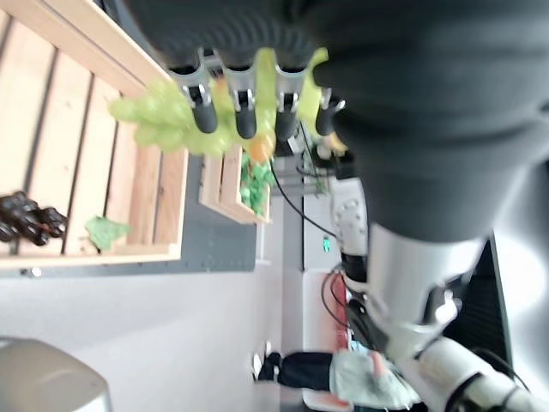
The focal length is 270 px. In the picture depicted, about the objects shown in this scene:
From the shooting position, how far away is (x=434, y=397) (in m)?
0.282

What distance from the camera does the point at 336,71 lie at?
2.21 inches

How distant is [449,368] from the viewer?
27.8 cm

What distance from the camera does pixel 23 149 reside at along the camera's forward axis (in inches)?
10.86

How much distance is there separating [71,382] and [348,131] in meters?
0.240

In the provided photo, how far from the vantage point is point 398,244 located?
0.283ft

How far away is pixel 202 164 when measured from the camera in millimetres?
696

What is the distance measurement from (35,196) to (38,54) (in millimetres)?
158

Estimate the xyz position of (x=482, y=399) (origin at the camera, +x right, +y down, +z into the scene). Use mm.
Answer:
(186, 165, 247)

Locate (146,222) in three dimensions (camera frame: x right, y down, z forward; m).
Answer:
(-0.201, 0.002, 0.401)

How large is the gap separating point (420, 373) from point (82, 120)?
50.0 cm

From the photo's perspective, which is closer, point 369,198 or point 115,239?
point 369,198

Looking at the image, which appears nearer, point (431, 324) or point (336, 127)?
point (336, 127)

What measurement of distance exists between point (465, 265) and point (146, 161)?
435mm

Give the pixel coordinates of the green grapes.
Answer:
(164, 120)

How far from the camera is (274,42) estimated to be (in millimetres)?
69

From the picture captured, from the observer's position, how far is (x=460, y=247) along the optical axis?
7.9 cm

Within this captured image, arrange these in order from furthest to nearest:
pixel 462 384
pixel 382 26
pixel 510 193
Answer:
pixel 462 384
pixel 510 193
pixel 382 26
